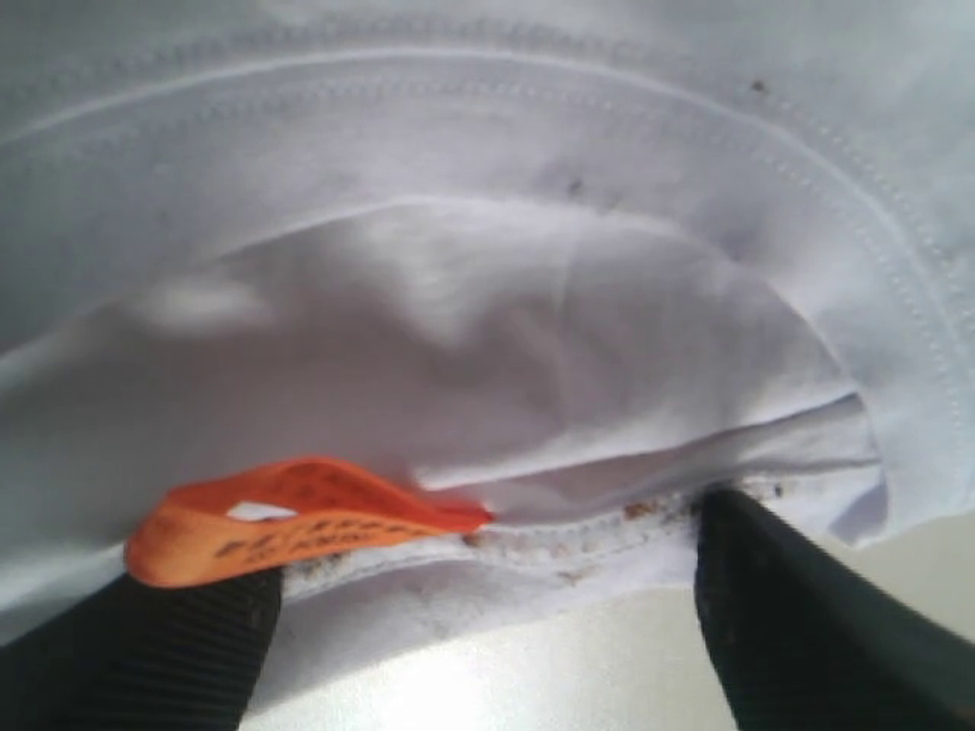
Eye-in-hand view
jaw tip to the orange tag distance: 0.033m
